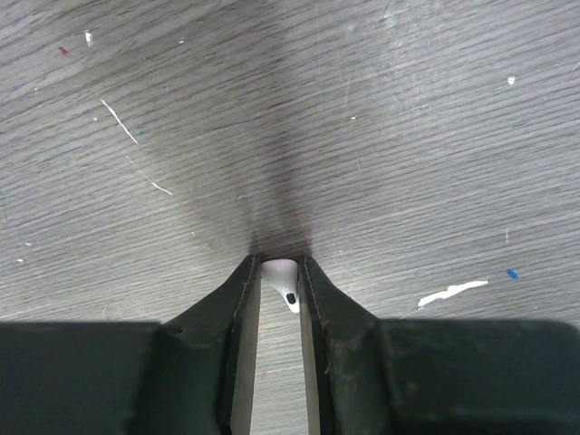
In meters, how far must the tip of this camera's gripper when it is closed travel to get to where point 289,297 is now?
0.02

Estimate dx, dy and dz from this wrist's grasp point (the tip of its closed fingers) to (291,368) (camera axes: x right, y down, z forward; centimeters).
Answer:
(0.6, 6.3, 4.6)

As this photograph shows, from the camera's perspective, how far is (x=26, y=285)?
160 mm

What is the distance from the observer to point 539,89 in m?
0.11

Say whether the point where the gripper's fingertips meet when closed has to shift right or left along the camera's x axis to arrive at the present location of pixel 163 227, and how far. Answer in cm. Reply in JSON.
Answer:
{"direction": "left", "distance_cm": 4.5}

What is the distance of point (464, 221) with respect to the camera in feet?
0.45

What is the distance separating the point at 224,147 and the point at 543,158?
0.355ft

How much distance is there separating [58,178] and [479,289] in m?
0.18

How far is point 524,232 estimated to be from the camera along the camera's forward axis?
13.9 cm

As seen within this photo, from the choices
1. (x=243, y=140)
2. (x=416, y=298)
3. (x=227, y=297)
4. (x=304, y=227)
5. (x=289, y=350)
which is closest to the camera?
(x=227, y=297)

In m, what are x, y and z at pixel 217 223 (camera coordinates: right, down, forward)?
(-0.026, 0.001, 0.138)

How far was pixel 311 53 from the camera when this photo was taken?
101 mm

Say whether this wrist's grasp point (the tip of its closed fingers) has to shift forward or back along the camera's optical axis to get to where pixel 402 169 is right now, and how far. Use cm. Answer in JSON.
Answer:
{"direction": "back", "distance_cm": 2.6}

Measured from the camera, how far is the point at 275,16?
96mm

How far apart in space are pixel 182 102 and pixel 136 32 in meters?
0.02

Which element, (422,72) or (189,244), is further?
(189,244)

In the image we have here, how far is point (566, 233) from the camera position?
0.456 ft

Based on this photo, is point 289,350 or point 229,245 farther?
point 289,350

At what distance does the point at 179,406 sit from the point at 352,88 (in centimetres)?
9.5

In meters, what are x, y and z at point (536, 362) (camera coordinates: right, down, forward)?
(0.022, 0.013, 0.031)

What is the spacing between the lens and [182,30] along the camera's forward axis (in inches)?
3.87

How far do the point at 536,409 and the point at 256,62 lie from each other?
0.331 ft

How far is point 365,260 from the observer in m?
0.15

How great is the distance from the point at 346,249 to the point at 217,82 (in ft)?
0.26

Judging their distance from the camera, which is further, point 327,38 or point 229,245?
point 229,245

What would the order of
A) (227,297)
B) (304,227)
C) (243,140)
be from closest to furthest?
(227,297), (243,140), (304,227)

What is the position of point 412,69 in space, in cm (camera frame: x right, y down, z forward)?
(3.7, -4.5, 10.4)
